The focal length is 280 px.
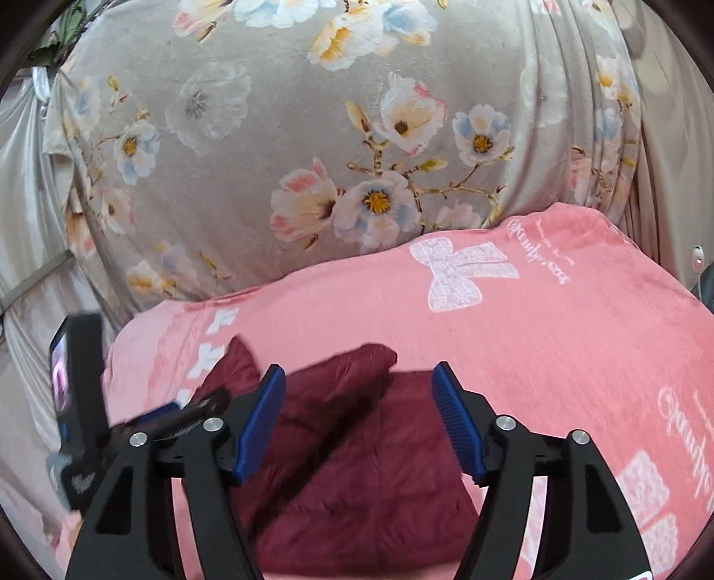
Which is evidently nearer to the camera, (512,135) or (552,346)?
(552,346)

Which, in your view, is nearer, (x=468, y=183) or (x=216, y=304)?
(x=468, y=183)

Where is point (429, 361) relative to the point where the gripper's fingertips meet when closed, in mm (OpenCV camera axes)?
(111, 60, 284)

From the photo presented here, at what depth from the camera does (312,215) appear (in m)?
0.633

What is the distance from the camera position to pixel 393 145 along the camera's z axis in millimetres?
545

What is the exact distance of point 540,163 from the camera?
0.542 metres

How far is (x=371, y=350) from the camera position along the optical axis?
1.034ft

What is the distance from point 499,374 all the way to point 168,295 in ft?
2.952

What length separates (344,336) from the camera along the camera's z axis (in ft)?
1.723

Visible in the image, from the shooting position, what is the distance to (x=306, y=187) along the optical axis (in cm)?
57.9

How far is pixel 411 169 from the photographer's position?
1.935ft

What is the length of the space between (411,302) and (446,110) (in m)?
0.444

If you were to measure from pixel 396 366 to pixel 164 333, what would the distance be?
2.102ft

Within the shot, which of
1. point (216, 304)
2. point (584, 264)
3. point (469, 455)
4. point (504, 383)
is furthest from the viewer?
point (216, 304)

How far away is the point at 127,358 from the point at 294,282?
0.556 meters

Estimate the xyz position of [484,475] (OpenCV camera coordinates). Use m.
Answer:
(0.035, 0.049, 0.060)

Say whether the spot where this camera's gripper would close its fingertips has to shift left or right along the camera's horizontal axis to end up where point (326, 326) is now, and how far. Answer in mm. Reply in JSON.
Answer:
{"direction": "left", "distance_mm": 64}

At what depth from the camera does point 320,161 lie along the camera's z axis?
1.791 feet

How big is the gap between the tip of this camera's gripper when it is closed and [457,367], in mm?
301

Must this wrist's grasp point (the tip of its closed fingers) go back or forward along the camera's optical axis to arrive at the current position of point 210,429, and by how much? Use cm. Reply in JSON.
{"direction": "back", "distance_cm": 5.9}

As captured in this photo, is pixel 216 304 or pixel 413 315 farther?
pixel 216 304

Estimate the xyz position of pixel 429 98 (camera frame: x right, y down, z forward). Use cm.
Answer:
(15.9, -44.1, 47.3)

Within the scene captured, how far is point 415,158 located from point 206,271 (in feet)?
2.060

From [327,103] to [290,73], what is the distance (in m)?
0.106

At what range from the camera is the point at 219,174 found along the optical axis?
1.706ft

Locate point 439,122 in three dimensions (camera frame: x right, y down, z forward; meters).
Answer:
(0.185, -0.401, 0.512)

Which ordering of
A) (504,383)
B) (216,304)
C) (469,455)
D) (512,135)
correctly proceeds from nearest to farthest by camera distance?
1. (469,455)
2. (504,383)
3. (512,135)
4. (216,304)
